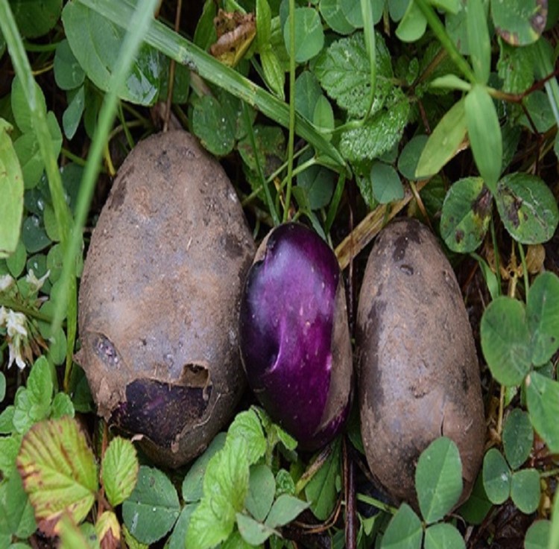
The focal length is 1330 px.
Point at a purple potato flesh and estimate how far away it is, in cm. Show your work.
Pixel: (297, 334)
Edge pixels: (286, 225), (311, 448)
Apparent span = √((311 - 286)² + (448 - 225)²) = 224 px
Actual span ≈ 5.8 cm
Depth = focal length · actual span / apparent span = 1330 · 5.8 / 224 = 34.4 cm
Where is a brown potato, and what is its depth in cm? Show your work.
Pixel: (167, 298)
Edge pixels: (161, 462), (170, 134)
Apparent span = √((170 - 161)² + (462 - 134)²) = 328 px
Actual span ≈ 8.6 cm
Depth = focal length · actual span / apparent span = 1330 · 8.6 / 328 = 34.9 cm
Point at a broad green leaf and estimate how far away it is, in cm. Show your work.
Pixel: (58, 471)
Edge pixels: (52, 421), (57, 531)
Apparent span = √((57 - 52)² + (531 - 421)²) = 110 px
Actual span ≈ 2.8 cm
Depth = focal length · actual span / apparent span = 1330 · 2.8 / 110 = 33.9 cm
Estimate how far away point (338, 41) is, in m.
0.355
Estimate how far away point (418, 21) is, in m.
0.337
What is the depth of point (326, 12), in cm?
35.3
